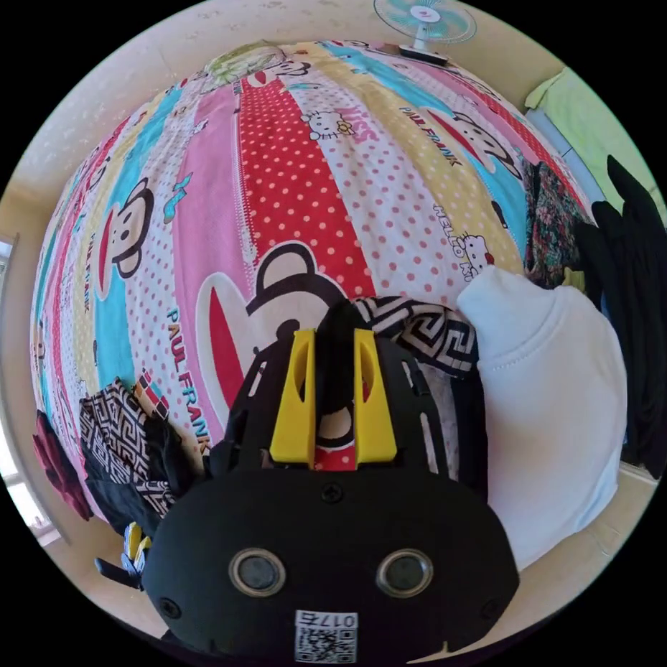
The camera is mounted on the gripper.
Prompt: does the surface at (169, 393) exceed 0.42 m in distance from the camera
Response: no

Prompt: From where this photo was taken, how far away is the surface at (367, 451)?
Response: ~0.059 m

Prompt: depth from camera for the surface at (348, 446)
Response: ~0.176 m

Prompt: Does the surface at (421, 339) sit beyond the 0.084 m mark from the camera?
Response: yes

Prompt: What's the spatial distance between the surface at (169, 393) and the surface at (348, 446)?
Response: ~0.218 m

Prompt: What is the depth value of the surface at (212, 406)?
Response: ~0.183 m

